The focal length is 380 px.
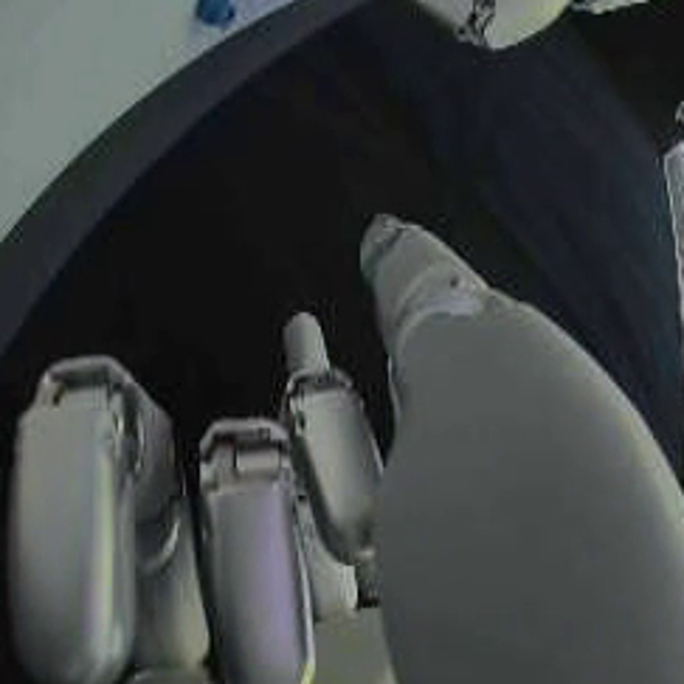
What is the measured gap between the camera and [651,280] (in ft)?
4.630

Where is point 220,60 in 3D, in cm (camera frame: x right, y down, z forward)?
(-11.5, -20.1, 30.4)

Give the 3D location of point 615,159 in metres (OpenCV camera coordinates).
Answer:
(1.335, -0.786, 1.501)

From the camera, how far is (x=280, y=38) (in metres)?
0.363

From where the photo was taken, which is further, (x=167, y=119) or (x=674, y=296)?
(x=674, y=296)

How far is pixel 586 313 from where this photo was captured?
3.500 ft

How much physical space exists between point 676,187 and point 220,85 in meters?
2.910

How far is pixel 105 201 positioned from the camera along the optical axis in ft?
0.865

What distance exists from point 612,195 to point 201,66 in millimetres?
1756

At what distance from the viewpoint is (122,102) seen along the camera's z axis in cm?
21.1

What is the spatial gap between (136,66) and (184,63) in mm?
50

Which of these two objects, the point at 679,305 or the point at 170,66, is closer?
the point at 170,66

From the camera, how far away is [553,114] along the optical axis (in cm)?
127.2

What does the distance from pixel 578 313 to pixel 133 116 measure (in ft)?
3.953

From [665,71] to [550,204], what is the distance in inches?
76.12

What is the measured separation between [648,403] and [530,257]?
0.797 m

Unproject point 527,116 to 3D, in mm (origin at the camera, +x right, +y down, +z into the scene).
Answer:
(635, -667, 1162)

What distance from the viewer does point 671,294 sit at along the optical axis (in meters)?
1.521

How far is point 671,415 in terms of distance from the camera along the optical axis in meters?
1.251

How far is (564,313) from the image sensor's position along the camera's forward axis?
3.294ft
